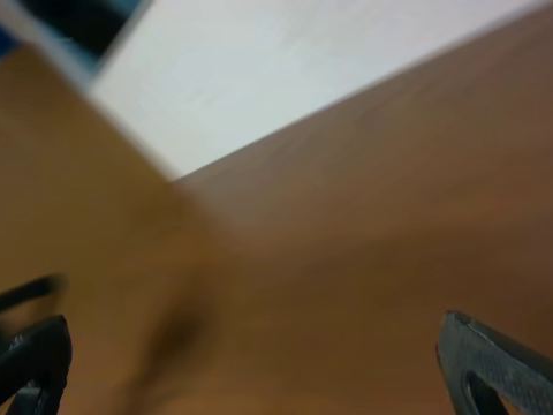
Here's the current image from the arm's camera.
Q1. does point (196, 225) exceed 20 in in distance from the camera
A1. yep

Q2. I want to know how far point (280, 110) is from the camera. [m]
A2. 0.736 m

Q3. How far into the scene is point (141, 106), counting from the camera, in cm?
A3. 90.4 cm

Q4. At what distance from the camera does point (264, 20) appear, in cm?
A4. 60.7 cm

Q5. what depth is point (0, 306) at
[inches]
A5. 12.8 in

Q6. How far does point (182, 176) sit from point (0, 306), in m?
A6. 0.775 m

